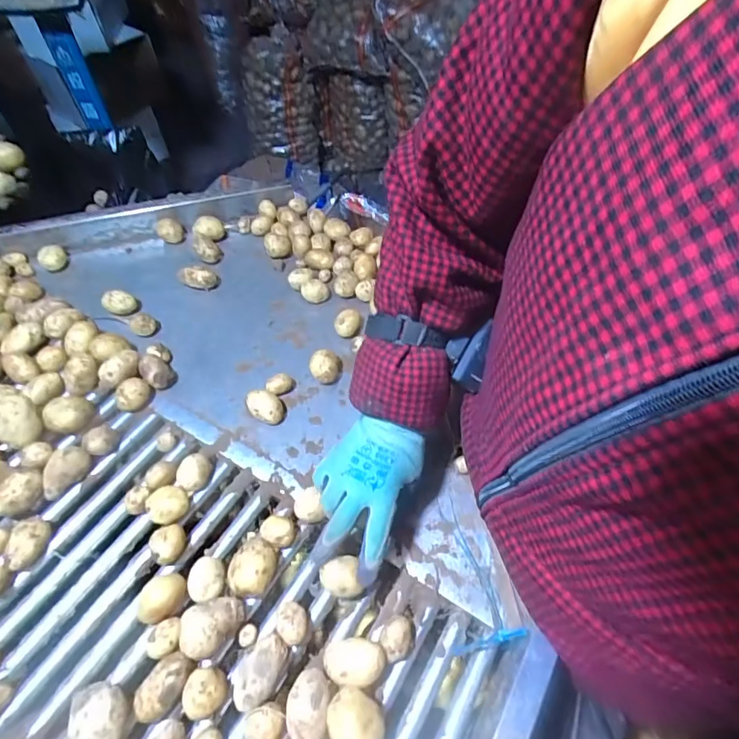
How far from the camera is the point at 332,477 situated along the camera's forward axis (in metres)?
0.463

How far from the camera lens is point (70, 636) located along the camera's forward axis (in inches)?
17.98

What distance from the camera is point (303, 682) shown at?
1.316 ft

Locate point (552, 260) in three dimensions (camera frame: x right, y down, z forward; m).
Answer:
(0.089, -0.053, 0.229)

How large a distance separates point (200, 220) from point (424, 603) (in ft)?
2.096

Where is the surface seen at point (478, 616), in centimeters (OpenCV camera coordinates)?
(10.7, 24.2, 46.0)

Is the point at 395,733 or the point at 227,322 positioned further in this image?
the point at 227,322

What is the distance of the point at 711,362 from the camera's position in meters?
0.159

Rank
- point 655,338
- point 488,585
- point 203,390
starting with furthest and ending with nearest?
point 203,390 → point 488,585 → point 655,338

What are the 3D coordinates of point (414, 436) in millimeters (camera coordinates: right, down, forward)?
(45, 67, 465)

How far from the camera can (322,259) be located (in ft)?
2.370

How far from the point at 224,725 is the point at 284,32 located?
1.748 m

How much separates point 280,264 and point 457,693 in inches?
23.55

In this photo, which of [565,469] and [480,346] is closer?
[565,469]

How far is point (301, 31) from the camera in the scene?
4.830 feet

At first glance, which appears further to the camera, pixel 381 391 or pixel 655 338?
pixel 381 391

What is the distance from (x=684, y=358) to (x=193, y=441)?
0.525m

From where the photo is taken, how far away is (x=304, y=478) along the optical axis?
0.541m

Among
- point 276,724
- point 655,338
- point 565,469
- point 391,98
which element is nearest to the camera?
point 655,338

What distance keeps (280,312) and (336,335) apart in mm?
95

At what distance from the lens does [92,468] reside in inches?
21.10

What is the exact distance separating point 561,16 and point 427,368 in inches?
10.50

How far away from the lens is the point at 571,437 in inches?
8.81
